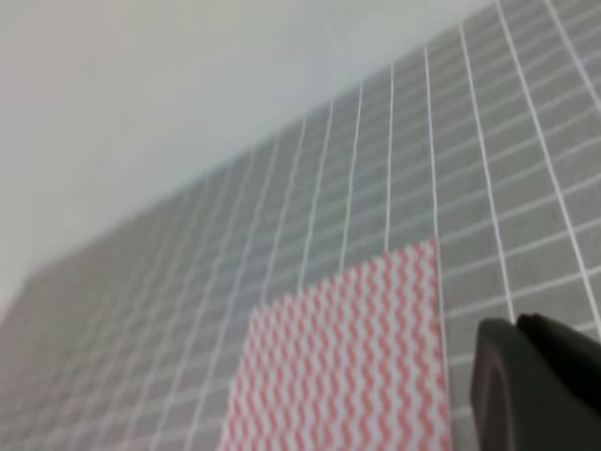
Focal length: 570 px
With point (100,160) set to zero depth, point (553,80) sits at -41.6 centimeters.
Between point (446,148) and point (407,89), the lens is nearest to point (446,148).
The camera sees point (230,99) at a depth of 81.8 centimeters.
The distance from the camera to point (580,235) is 37.5 centimeters.
